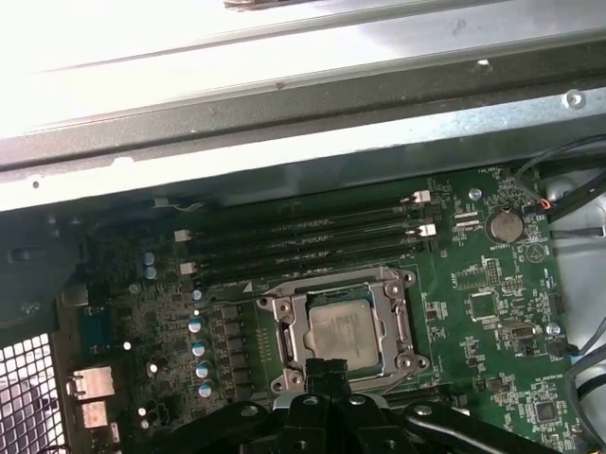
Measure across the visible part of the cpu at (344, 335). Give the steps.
Real span ≈ 4.4 cm
Edge pixels: (306, 343), (375, 330)
Span in the image = √((375 - 306)² + (343 - 330)²) = 70 px
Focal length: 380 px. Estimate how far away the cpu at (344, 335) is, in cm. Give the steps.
Depth = focal length × real span / span in the image = 380 × 4.4 / 70 = 23.9 cm
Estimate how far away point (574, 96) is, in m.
0.095
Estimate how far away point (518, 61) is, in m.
0.093
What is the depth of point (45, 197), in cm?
9.5
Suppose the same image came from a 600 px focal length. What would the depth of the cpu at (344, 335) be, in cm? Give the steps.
Depth = focal length × real span / span in the image = 600 × 4.4 / 70 = 37.7 cm
